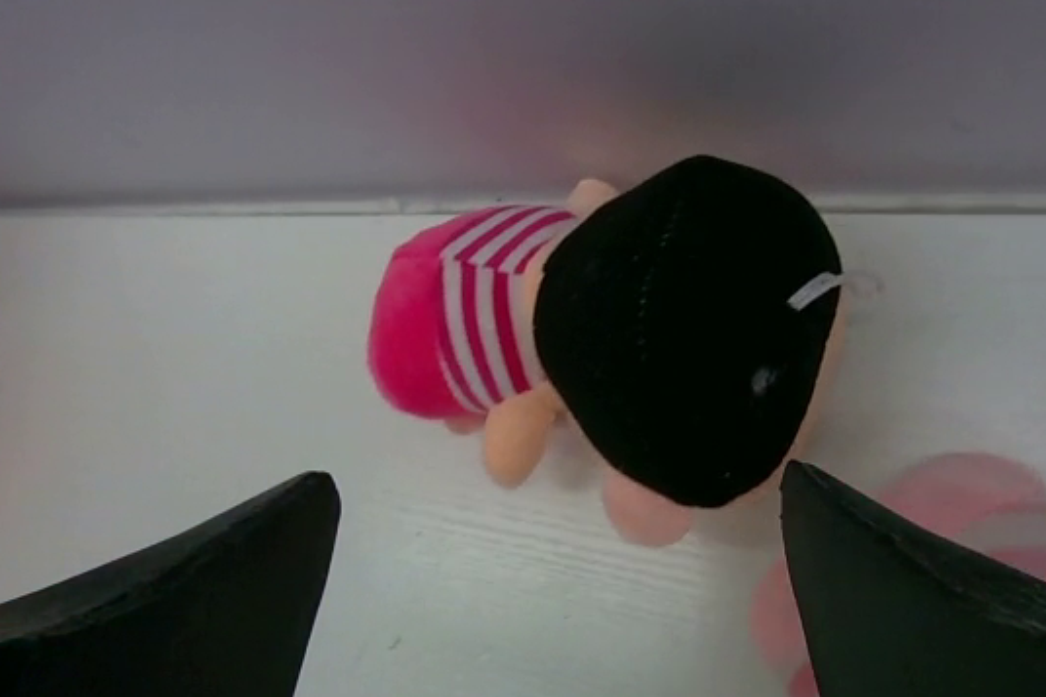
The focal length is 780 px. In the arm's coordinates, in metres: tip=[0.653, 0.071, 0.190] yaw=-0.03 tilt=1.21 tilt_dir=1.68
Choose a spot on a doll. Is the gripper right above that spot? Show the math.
Doll: pixel (664, 313)
Going straight down, the gripper lands at: (718, 554)
Error right in the picture ≈ 0.008 m, after correcting for the viewing angle (in raw pixels, the point is left of the landing spot)
Error up in the picture ≈ 0.056 m
Picture right, in the arm's axes = (cos(yaw), sin(yaw)) = (cos(-0.03), sin(-0.03)) = (1.000, -0.030)
Picture up, in the arm's axes = (-sin(yaw), cos(yaw)) = (0.030, 1.000)
Move = error right · picture right + error up · picture up = 0.008 · (1.000, -0.030) + 0.056 · (0.030, 1.000) = (0.010, 0.056) m
New position = tip + move = (0.653, 0.071) + (0.010, 0.056) = (0.663, 0.127) m
Length of the move = √(0.010² + 0.056²) = 0.057 m
Lined up (within 0.02 m)? 0.057 ≥ 0.02, so no
